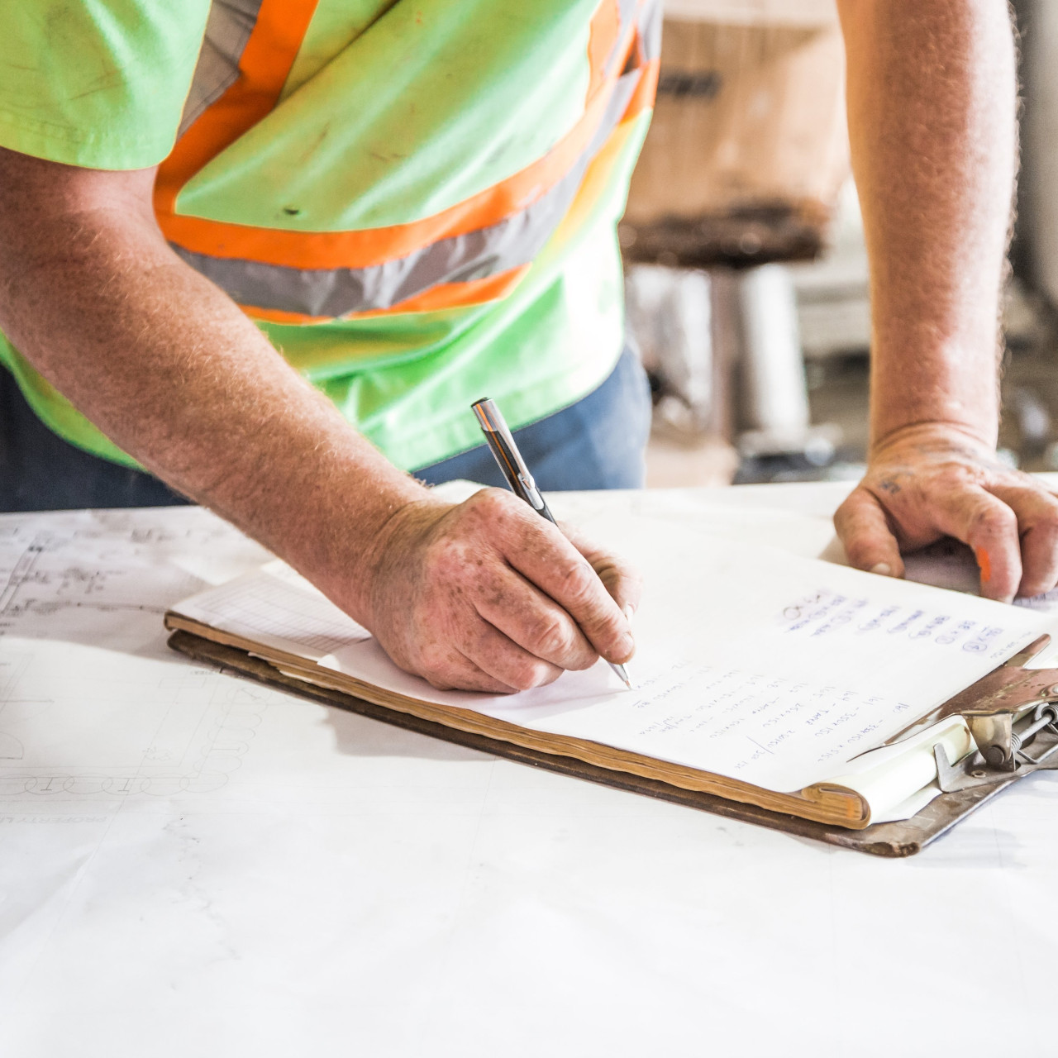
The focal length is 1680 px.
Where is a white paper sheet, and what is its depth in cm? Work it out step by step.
Pixel: (705, 655)
Edge pixels: (184, 611), (1035, 636)
Size in the image = √((1035 - 184)² + (636 - 611)²) = 851 px
True size ≈ 31.8 cm
Depth = focal length · true size / size in the image = 1680 · 31.8 / 851 = 62.8 cm
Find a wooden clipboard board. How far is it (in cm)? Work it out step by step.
Pixel: (607, 777)
Edge pixels: (174, 650), (943, 834)
Size in the image = √((943 - 174)² + (834 - 650)²) = 791 px
True size ≈ 26.2 cm
Depth = focal length · true size / size in the image = 1680 · 26.2 / 791 = 55.6 cm
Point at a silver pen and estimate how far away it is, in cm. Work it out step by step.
Pixel: (517, 473)
Edge pixels: (479, 401), (630, 688)
Size in the image = √((630 - 479)² + (688 - 401)²) = 324 px
True size ≈ 12.7 cm
Depth = focal length · true size / size in the image = 1680 · 12.7 / 324 = 65.9 cm
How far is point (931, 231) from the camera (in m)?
0.79
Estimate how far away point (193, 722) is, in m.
0.62
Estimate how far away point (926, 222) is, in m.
0.80
